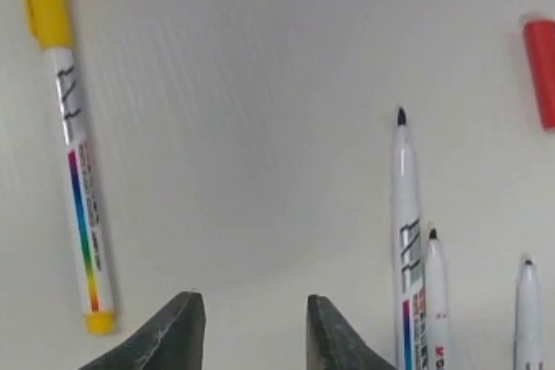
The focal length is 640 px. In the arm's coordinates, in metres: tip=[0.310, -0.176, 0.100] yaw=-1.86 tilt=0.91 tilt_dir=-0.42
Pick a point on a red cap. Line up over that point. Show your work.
Red cap: at (541, 31)
Spot straight below the gripper: (247, 289)
Error right in the picture: about 0.112 m
Error up in the picture: about 0.098 m
Picture right, in the arm's axes = (cos(yaw), sin(yaw)) = (cos(-1.86), sin(-1.86)) = (-0.285, -0.958)
Picture up, in the arm's axes = (-sin(yaw), cos(yaw)) = (0.958, -0.285)
Move = error right * picture right + error up * picture up = 0.112 * (-0.285, -0.958) + 0.098 * (0.958, -0.285) = (0.062, -0.135) m
New position = tip + move = (0.310, -0.176) + (0.062, -0.135) = (0.372, -0.311) m
Distance to move = sqrt(0.062^2 + (-0.135)^2) = 0.149 m
Lined up already (within 0.02 m)? 0.149 >= 0.02, so no
